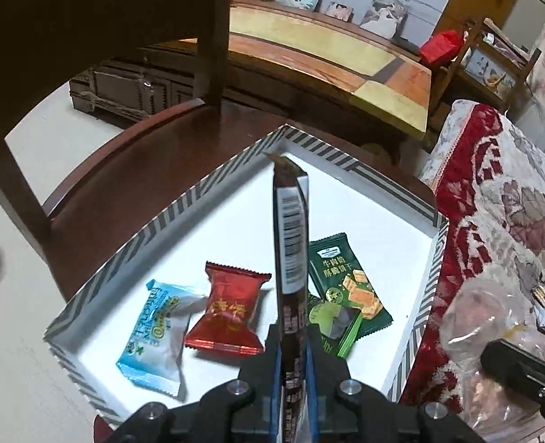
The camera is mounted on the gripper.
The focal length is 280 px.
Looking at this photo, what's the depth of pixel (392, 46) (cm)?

The camera is 127.5 centimetres from pixel (392, 46).

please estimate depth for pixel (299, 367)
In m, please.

It's about 0.090 metres away.

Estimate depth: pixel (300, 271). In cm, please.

That's 8.1 centimetres.

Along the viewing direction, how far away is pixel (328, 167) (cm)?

Estimated at 32.3 centimetres.

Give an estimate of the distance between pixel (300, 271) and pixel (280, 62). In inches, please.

The distance is about 22.8 inches.

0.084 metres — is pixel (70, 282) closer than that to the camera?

no

